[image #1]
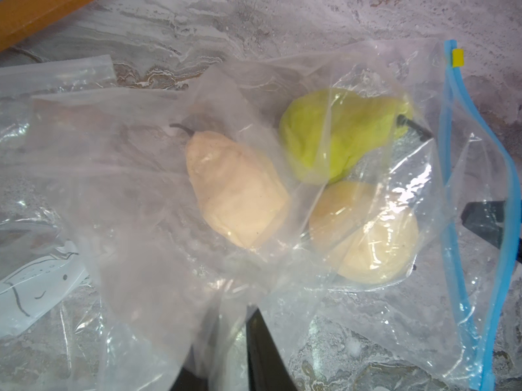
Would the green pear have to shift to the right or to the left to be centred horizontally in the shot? left
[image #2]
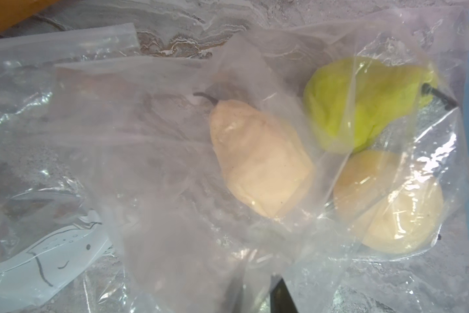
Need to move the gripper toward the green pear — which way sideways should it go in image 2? right
